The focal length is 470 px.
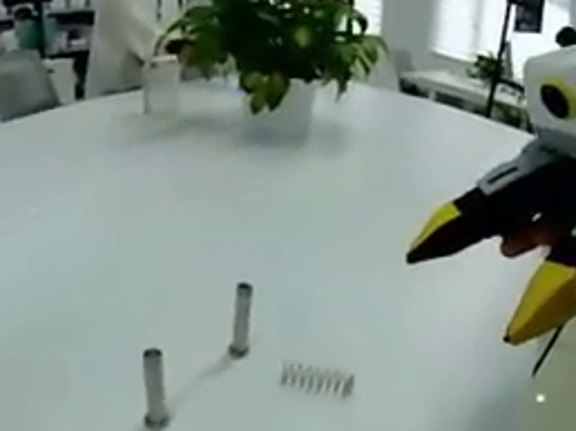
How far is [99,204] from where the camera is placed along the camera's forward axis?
57.5cm

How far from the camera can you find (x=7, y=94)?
227.5cm

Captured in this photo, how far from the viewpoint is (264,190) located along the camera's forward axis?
25.99 inches

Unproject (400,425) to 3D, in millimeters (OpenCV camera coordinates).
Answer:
(82, 137, 294)

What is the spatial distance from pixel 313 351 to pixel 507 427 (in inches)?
6.48

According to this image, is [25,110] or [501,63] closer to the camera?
[25,110]

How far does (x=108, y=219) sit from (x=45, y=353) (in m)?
0.243

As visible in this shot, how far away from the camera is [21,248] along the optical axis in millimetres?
457

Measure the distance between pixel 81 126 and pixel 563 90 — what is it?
3.190ft

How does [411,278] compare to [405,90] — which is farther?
[405,90]

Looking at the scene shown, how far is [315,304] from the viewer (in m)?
0.414

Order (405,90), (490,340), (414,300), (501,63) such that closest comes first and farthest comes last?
(490,340) < (414,300) < (501,63) < (405,90)

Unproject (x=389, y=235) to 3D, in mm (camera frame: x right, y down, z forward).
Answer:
(125, 20, 576)

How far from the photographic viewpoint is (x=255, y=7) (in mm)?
809

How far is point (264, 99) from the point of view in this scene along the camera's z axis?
85.9cm

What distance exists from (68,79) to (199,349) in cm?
331.4

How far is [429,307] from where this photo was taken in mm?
437

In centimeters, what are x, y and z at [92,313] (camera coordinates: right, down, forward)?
(-16.3, 7.8, 36.4)

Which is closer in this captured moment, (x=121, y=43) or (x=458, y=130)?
(x=458, y=130)

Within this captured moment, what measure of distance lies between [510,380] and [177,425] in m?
0.275

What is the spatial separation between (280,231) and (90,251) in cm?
21.2

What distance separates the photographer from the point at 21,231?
0.497 meters

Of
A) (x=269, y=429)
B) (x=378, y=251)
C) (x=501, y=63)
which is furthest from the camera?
(x=501, y=63)
